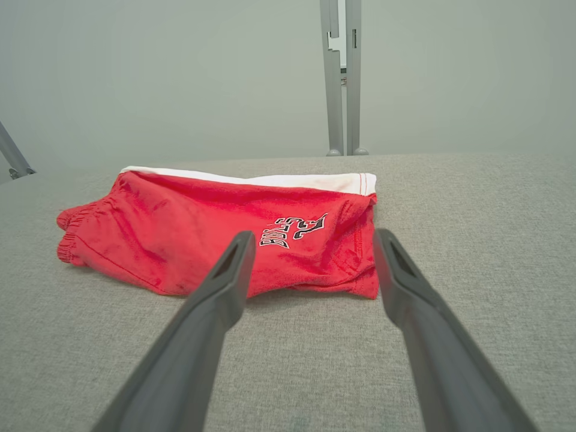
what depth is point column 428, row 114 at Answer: 67.0 cm
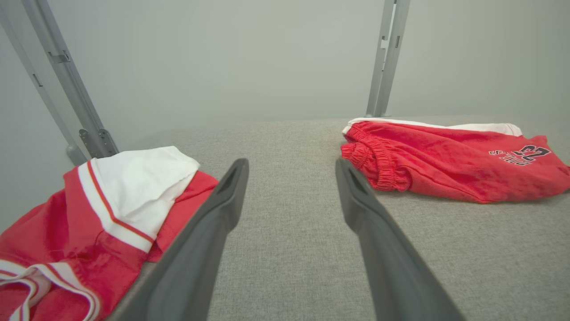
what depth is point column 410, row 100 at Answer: 79.0 cm
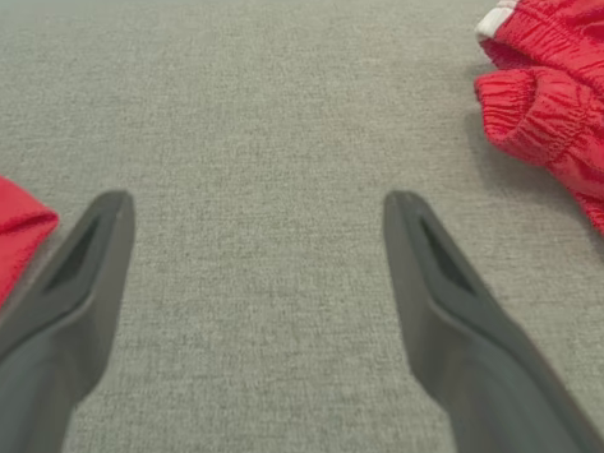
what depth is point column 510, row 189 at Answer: 23.9 cm
